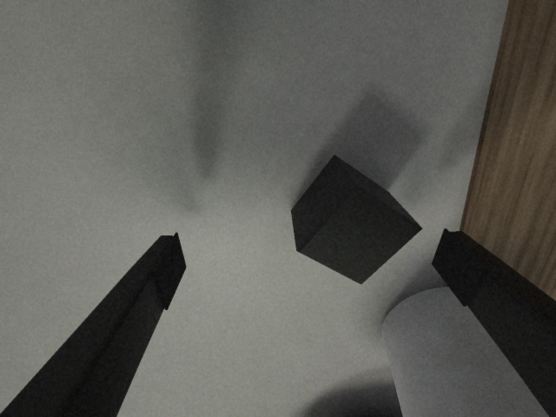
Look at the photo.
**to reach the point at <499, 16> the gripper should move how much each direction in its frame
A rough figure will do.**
2 inches right, 3 inches up, 1 inch forward

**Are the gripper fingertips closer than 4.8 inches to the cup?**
yes

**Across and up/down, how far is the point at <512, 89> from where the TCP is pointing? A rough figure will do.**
3 inches right, 2 inches up

